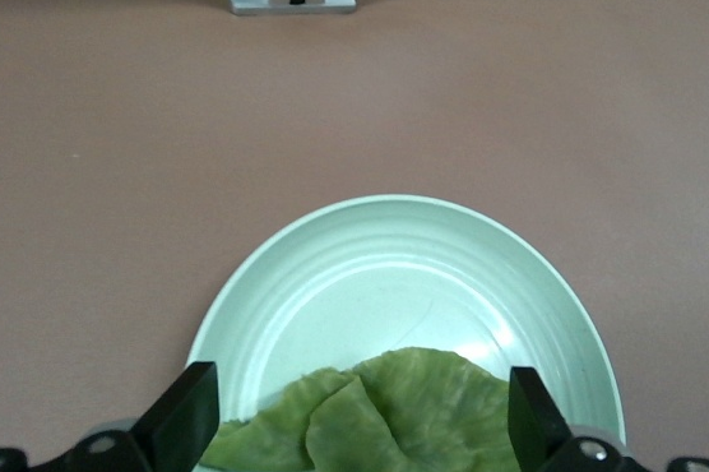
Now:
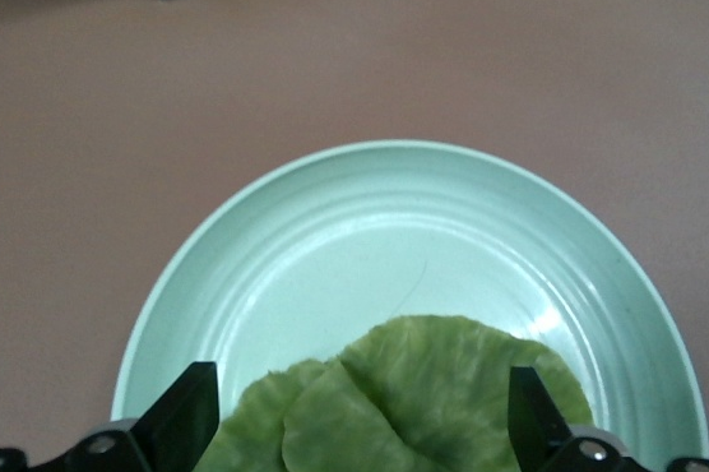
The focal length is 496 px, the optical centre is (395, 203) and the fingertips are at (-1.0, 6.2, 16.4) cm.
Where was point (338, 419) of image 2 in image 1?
[353, 423]
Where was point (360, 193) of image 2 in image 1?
[387, 233]
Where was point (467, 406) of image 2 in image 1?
[448, 426]
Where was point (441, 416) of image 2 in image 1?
[428, 431]
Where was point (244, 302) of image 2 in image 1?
[285, 314]
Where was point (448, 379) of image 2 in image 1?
[437, 402]
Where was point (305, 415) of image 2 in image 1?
[328, 415]
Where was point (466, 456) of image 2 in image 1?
[442, 465]
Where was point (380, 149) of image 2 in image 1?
[407, 202]
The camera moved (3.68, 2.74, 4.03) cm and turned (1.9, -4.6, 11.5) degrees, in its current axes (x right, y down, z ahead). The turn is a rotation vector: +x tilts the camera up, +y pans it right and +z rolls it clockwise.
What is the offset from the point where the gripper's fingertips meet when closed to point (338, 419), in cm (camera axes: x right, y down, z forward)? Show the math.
Match in image 1: (353, 423)
Lens distortion: small
Without the rotation = (353, 423) rotated by (-1.9, 4.6, -11.5) degrees = (439, 443)
Disparity in x = 439 - 338 = 101 px
Pixels from centre = 439 - 395 = 44 px
Depth = (focal length * move right - pixels from centre * move ahead) / disparity = (496 * 3.68 - 44 * 4.03) / 101 = (1825.28 - 177.32) / 101 = 1647.96 / 101 = 16.3 cm
Right of the camera = (x - centre x) * depth / focal length = (338 - 395) * 16.3 / 496 = -1.9 cm
Down from the camera = (y - centre y) * depth / focal length = (419 - 203) * 16.3 / 496 = 7.1 cm
Offset = (right, down, depth) - fingertips = (-1.9, 7.1, 16.3) - (-1.0, 6.2, 16.4) = (-0.9, 0.9, -0.1) cm
Would closing now pinch that exact spot? yes
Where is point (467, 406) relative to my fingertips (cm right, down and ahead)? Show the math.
Match in image 1: (448, 426)
Lens distortion: small
Without the rotation = (448, 426) rotated by (-1.9, 4.6, -11.5) degrees = (536, 430)
Disparity in x = 536 - 467 = 69 px
Pixels from centre = 536 - 395 = 141 px
Depth = (focal length * move right - pixels from centre * move ahead) / disparity = (496 * 3.68 - 141 * 4.03) / 69 = (1825.28 - 568.23) / 69 = 1257.05 / 69 = 18.2 cm
Right of the camera = (x - centre x) * depth / focal length = (467 - 395) * 18.2 / 496 = 2.6 cm
Down from the camera = (y - centre y) * depth / focal length = (406 - 203) * 18.2 / 496 = 7.4 cm
Offset = (right, down, depth) - fingertips = (2.6, 7.4, 18.2) - (-1.0, 6.2, 16.4) = (3.6, 1.2, 1.8) cm
Would closing now pinch that exact spot? no
